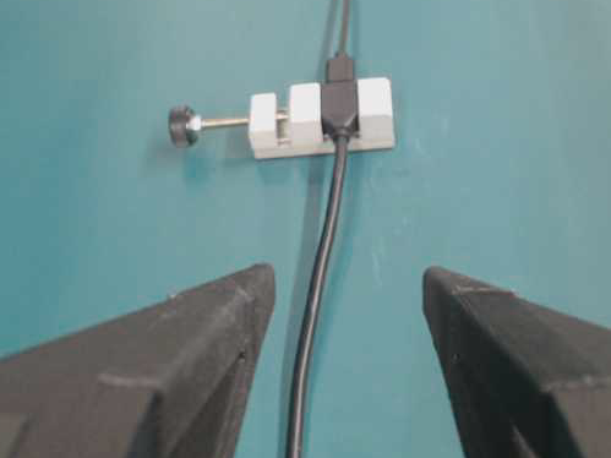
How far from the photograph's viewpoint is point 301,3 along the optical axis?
421 millimetres

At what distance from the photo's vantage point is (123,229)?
33.4cm

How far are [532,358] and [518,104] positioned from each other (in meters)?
0.27

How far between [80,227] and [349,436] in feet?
0.50

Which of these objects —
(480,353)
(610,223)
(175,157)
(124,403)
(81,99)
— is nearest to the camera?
(124,403)

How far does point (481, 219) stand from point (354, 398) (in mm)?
92

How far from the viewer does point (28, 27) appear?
0.44m

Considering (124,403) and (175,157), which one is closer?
(124,403)

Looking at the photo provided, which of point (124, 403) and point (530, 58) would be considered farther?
point (530, 58)

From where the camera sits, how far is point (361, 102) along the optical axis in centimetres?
33.2

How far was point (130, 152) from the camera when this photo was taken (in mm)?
364

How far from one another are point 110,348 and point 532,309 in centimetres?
6.6

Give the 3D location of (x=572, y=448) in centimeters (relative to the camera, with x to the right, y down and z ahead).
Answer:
(3.0, 2.5, 8.8)

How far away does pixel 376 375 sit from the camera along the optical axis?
0.903 ft

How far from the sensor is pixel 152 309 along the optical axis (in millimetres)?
122

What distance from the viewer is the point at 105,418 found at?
88 millimetres

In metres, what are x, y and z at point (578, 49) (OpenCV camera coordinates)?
(0.129, -0.085, 0.366)

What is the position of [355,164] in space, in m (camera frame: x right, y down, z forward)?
(0.022, -0.028, 0.339)

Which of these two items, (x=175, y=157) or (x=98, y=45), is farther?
(x=98, y=45)

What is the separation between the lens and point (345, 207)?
325 millimetres

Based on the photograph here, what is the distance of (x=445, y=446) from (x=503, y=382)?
0.505 ft

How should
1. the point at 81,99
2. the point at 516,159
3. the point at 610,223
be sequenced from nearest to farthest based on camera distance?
the point at 610,223
the point at 516,159
the point at 81,99

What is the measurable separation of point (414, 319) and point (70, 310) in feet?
0.45
